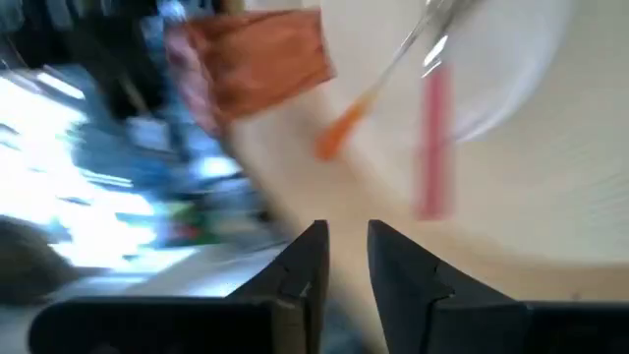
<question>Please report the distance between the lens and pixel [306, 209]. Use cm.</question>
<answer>58.7 centimeters</answer>
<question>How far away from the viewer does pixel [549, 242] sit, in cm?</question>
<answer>24.3 centimeters</answer>
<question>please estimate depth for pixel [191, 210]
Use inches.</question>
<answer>111.0 inches</answer>
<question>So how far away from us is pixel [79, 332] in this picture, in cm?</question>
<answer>3.5 centimeters</answer>
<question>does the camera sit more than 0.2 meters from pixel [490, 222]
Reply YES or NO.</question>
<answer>YES</answer>
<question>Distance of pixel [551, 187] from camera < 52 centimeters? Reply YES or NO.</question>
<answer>YES</answer>
